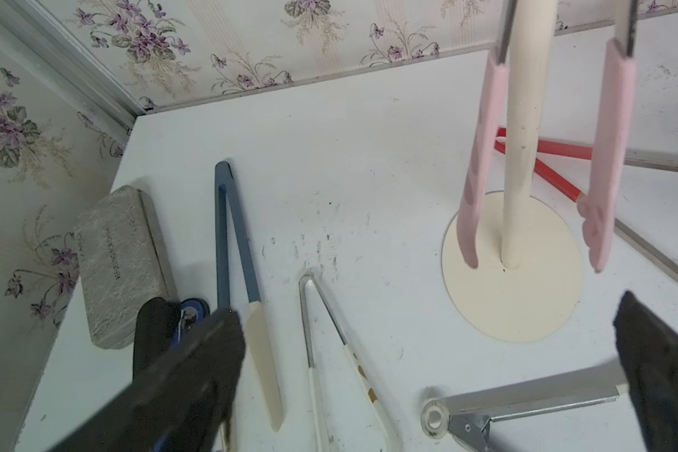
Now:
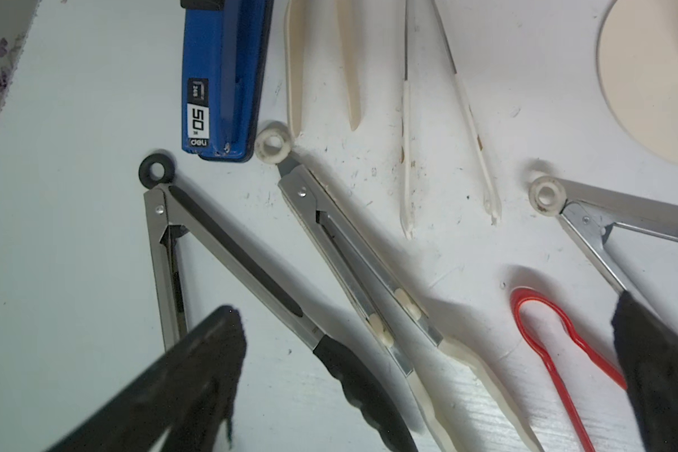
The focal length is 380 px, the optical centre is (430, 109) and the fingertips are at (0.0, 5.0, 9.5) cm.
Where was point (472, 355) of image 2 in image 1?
out of view
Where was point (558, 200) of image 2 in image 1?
[443, 419]
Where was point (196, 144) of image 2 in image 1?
out of view
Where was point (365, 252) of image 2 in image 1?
out of view
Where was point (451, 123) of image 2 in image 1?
[355, 386]
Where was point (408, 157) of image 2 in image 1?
[325, 436]
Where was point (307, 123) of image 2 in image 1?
[242, 441]
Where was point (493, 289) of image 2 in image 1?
out of view
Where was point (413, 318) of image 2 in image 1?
out of view
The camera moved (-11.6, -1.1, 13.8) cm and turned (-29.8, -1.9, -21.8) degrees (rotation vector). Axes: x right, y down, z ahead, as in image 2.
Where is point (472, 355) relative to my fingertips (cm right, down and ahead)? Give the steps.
Match in image 1: out of view, so can't triangulate
Depth ≈ 22.6 cm
Right of the camera ≈ 2.5 cm
Down from the camera ≈ 13.7 cm
Offset = (right, down, depth) − fingertips = (2.5, 13.7, 22.6) − (0.0, 5.0, 9.5) = (2.5, 8.7, 13.1) cm
Would closing now pinch that exact spot? no
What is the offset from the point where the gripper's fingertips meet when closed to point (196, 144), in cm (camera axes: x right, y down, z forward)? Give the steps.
Match in image 1: out of view, so can't triangulate
Depth ≈ 22.8 cm
Right of the camera = (x − centre x) × depth / focal length = (196 − 430) × 22.8 / 380 = -14.0 cm
Down from the camera = (y − centre y) × depth / focal length = (144 − 109) × 22.8 / 380 = 2.1 cm
Offset = (right, down, depth) − fingertips = (-14.0, 2.1, 22.8) − (0.0, 5.0, 9.5) = (-14.0, -2.9, 13.3) cm
Would closing now pinch that exact spot? no
